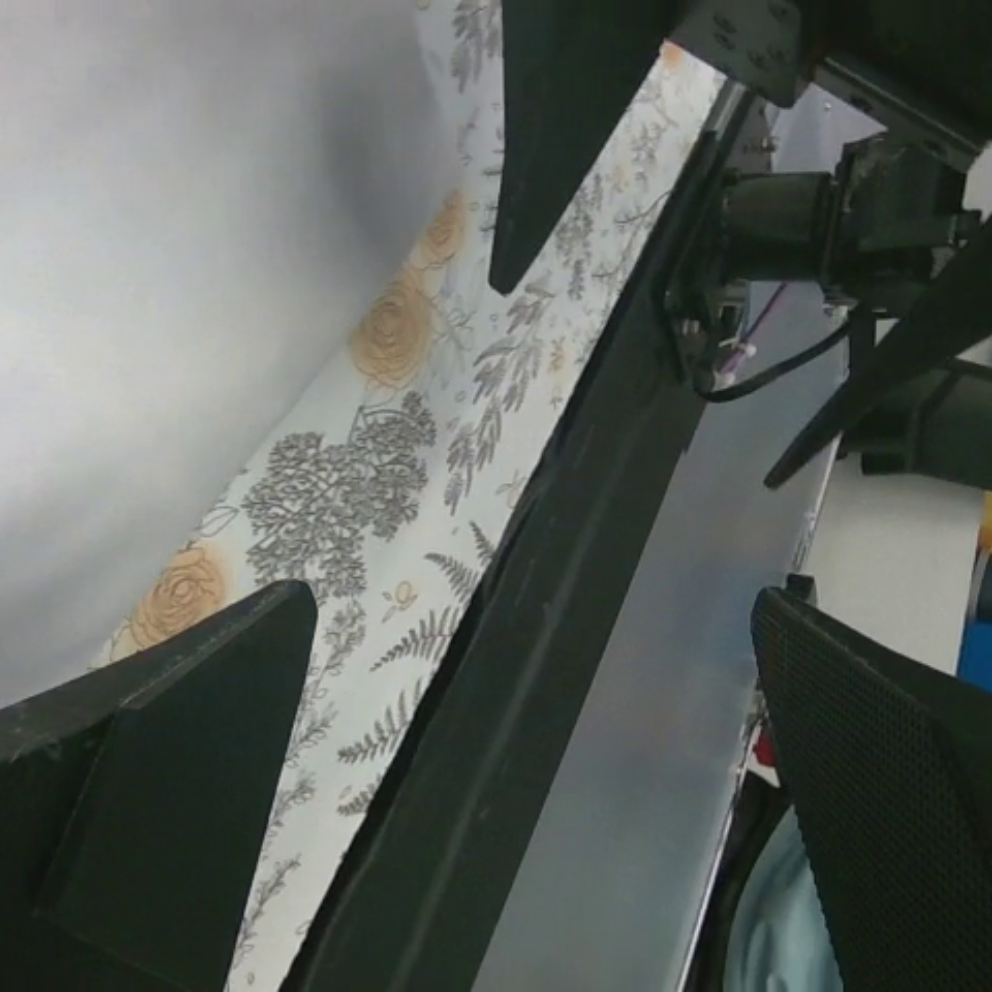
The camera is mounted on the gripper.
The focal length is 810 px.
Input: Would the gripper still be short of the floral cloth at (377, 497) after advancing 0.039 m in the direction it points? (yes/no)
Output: Yes
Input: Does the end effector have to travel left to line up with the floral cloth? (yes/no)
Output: Yes
